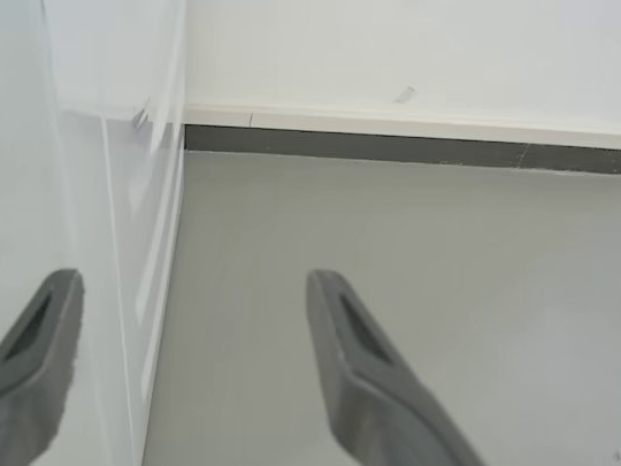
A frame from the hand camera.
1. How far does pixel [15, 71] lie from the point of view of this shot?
Around 15.0 centimeters.
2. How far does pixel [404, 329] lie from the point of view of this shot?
Around 66.0 centimeters.
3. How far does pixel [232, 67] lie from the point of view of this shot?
Around 79.8 centimeters.
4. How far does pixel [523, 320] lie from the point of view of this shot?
Around 69.9 centimeters.
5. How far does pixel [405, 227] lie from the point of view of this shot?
Around 79.6 centimeters.
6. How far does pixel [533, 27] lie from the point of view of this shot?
Around 79.4 centimeters.
